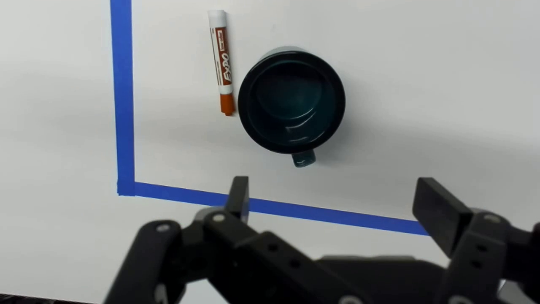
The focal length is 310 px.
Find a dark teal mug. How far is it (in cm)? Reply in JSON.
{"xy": [291, 95], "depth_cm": 35.9}
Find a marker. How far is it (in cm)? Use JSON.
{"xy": [216, 15], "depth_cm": 34.4}
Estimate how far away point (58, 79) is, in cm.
37.9
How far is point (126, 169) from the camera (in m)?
0.430
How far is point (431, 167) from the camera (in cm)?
43.0
